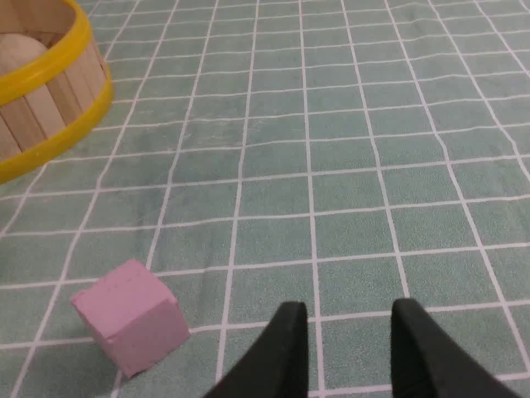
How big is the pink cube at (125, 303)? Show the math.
Real size: about 4.9 cm
Opposite edges: (105, 274), (163, 358)
Size in pixels = sqrt((163 - 105)^2 + (358 - 274)^2) = 102 px
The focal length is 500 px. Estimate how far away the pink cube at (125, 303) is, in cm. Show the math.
Depth = focal length * real size / size in pixels = 500 * 4.9 / 102 = 24.0 cm
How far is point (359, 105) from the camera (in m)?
0.412
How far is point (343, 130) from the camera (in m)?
0.387
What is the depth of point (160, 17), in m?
0.570
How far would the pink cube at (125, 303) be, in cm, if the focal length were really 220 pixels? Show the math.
Depth = focal length * real size / size in pixels = 220 * 4.9 / 102 = 10.6 cm
